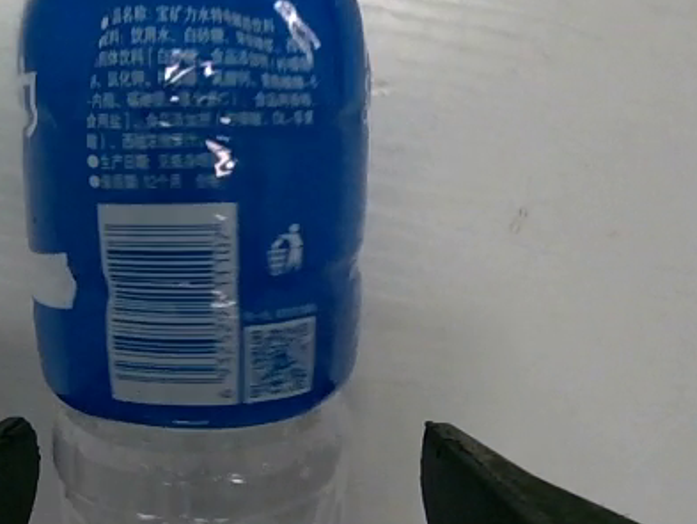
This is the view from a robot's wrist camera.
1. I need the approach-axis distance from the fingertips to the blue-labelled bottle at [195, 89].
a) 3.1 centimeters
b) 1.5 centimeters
b
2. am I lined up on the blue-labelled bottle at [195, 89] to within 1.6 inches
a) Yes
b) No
b
